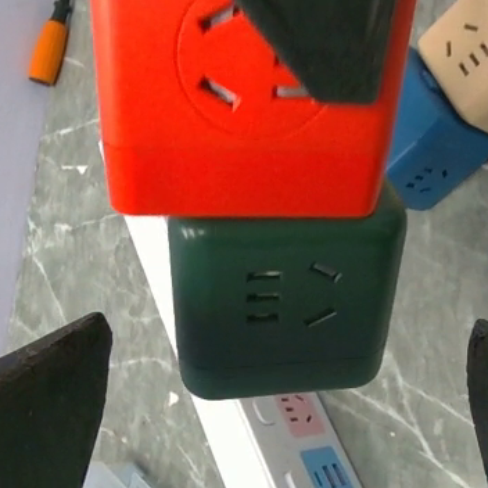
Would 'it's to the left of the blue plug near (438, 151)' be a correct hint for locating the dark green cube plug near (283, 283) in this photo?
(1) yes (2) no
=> 1
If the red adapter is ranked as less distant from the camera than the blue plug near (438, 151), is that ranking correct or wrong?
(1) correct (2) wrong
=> 1
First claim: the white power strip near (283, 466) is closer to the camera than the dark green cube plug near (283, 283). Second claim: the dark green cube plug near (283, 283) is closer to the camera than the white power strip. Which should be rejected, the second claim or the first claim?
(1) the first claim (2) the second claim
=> 1
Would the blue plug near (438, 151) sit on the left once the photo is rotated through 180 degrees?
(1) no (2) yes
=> 2
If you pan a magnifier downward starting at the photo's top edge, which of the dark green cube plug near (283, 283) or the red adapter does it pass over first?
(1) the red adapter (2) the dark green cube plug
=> 1
